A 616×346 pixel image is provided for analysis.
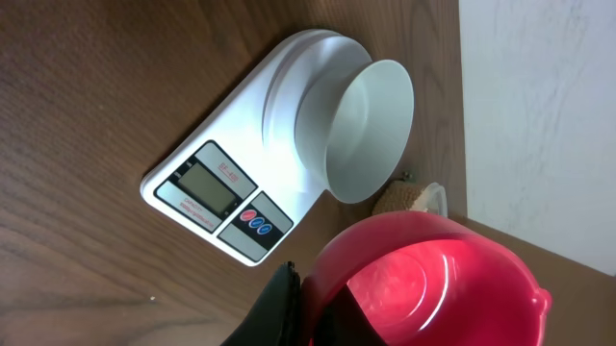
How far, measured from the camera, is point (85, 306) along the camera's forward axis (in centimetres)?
22.1

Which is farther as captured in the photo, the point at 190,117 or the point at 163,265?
the point at 163,265

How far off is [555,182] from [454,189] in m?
0.207

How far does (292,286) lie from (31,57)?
179 mm

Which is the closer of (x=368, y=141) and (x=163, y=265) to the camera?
(x=163, y=265)

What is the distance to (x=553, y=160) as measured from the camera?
1.935ft

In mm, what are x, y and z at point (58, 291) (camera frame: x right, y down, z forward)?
(-167, 79, 205)

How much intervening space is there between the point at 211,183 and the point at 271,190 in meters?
0.062

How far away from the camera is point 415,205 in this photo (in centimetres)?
44.0

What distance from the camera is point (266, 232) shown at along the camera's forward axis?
30.3 centimetres

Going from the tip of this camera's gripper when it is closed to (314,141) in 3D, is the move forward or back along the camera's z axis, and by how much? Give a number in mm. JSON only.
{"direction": "forward", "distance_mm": 132}

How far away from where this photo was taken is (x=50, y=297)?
0.203 metres

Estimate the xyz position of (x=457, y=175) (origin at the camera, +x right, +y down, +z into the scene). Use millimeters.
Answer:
(358, 5, 759)

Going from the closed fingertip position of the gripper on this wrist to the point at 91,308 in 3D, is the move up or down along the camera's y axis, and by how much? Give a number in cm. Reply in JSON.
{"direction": "down", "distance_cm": 6.5}

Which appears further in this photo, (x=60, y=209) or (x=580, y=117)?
(x=580, y=117)

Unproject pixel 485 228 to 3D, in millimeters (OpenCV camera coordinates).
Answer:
(538, 169, 956)

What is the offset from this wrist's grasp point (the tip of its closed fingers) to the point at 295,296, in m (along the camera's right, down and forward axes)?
(-0.003, -0.003, -0.018)

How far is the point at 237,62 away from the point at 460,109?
0.516 m

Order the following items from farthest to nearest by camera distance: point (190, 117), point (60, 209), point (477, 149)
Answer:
point (477, 149) > point (190, 117) > point (60, 209)

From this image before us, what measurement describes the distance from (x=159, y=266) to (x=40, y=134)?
131mm

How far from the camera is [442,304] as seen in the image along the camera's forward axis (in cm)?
11.2

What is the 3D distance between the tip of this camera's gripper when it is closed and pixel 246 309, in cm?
29.6

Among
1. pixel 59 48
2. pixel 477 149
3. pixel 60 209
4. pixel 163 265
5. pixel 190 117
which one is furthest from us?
pixel 477 149

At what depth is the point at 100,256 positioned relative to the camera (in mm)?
216

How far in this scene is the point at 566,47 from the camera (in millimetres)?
416

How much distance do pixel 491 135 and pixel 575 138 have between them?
139 millimetres

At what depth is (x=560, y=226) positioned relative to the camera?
74.1 cm
